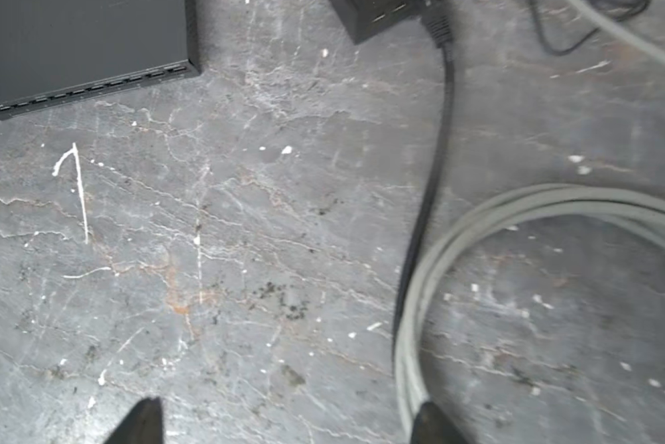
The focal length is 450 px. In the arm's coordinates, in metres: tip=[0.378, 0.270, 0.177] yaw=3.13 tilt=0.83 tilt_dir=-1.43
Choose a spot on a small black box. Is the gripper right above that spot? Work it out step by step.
Small black box: pixel (87, 22)
Going straight down, the gripper lands at: (331, 370)
Error right in the image ≈ -0.163 m
Error up in the image ≈ 0.213 m
Image right, in the arm's axes = (cos(yaw), sin(yaw)) = (cos(3.13), sin(3.13)) = (-1.000, 0.012)
Image up, in the arm's axes = (-sin(yaw), cos(yaw)) = (-0.012, -1.000)
Move = error right × image right + error up × image up = -0.163 × (-1.000, 0.012) + 0.213 × (-0.012, -1.000) = (0.160, -0.215) m
New position = tip + move = (0.378, 0.270) + (0.160, -0.215) = (0.538, 0.055) m
Length of the move = √(0.160² + (-0.215)²) = 0.268 m
Lined up (within 0.02 m)? 0.268 ≥ 0.02, so no
